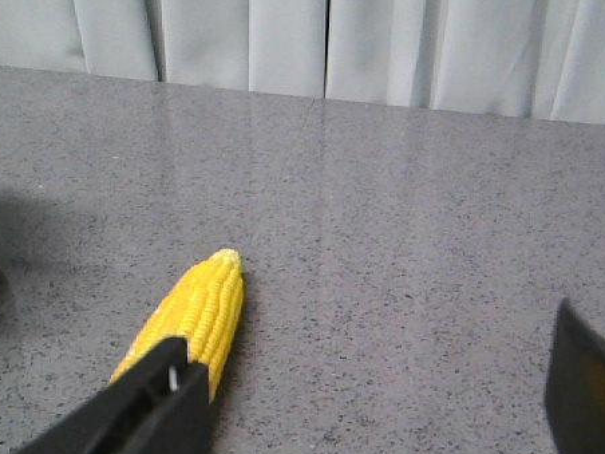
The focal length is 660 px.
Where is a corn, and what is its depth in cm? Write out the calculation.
Location: (200, 312)
Edge pixels: (155, 310), (234, 335)
Size in pixels = sqrt((234 - 155)^2 + (335 - 310)^2) = 83 px
True size: about 4.7 cm
Distance = focal length * true size / size in pixels = 660 * 4.7 / 83 = 37.4 cm
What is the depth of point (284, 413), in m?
0.373
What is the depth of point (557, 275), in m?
0.511
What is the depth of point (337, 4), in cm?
73.8
